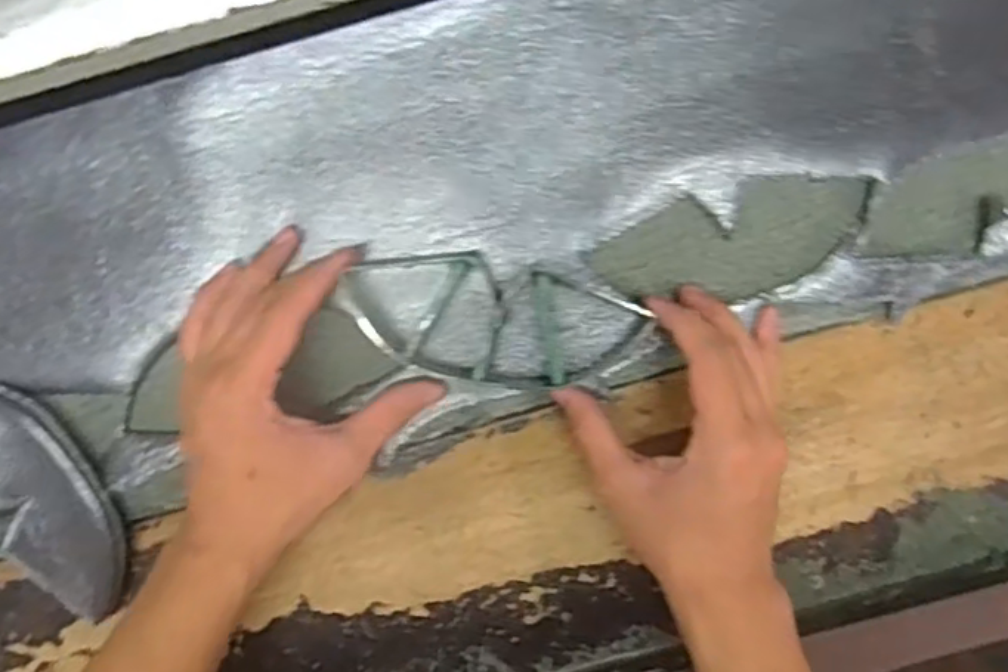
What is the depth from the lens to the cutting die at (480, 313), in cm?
44.5
